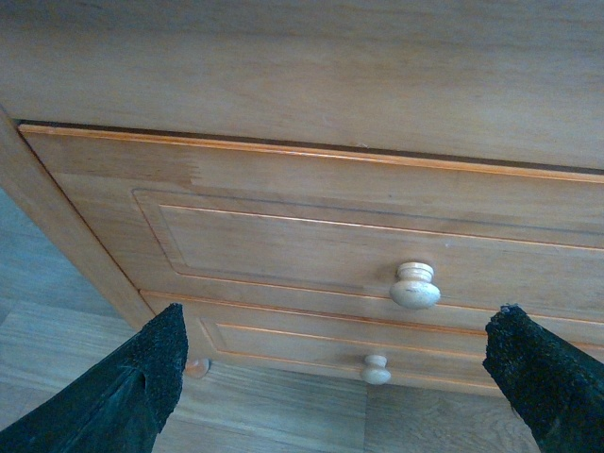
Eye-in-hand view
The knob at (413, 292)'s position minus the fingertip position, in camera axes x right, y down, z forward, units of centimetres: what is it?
(4.5, 0.7, 8.0)
